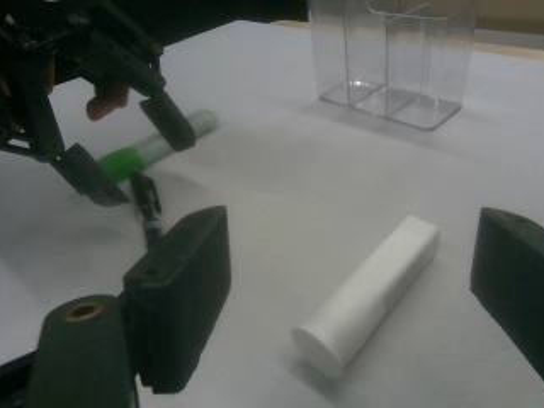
Estimate the actual length of the white tube. Roughly is fine.
9cm

Determine the physical width of the white tube. Roughly is fine.
2cm

what depth is the white tube at
Roughly is fine.
16cm

